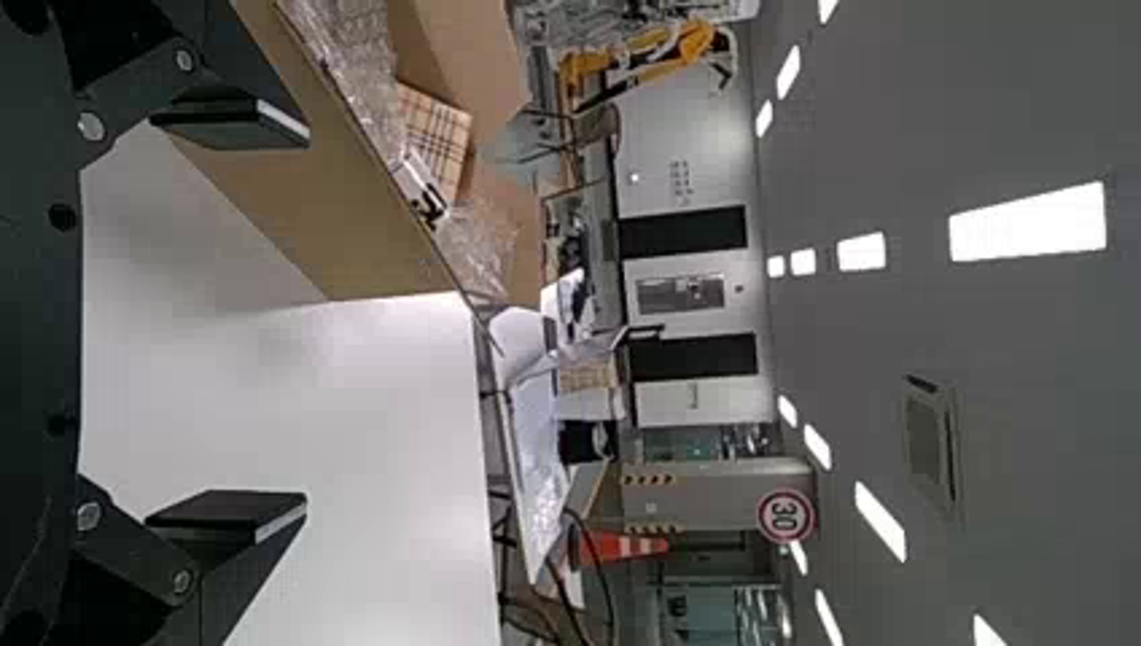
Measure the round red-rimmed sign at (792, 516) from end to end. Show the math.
Real size: about 44.1 cm
Endpoints: (760, 516), (814, 516)
Apparent size = 814 - 760 = 54 px
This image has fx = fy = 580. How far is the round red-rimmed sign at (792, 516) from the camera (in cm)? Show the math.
Distance = focal length * real size / apparent size = 580 * 44.1 / 54 = 473.7 cm
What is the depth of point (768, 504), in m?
4.811
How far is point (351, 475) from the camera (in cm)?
50.3
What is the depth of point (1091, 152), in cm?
229.0
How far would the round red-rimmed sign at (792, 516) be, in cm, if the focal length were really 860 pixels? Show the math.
Distance = focal length * real size / apparent size = 860 * 44.1 / 54 = 702.3 cm
